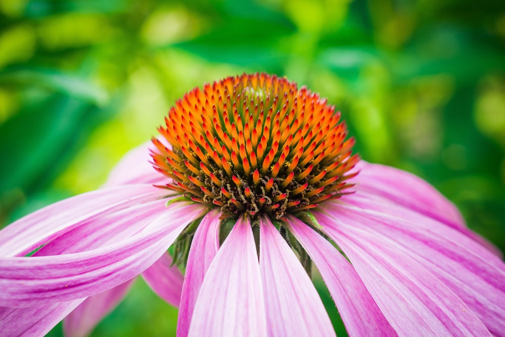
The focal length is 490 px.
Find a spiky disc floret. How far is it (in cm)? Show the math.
Position in the image: (254, 146)
Edges: (153, 139), (357, 157)
Size in the image = sqrt((357 - 153)**2 + (157 - 139)**2) = 205 px
True size ~ 3.4 cm
Depth = focal length * true size / size in the image = 490 * 3.4 / 205 = 8.1 cm
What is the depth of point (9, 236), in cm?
7.2
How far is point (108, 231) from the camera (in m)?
0.073
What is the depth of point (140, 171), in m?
0.095
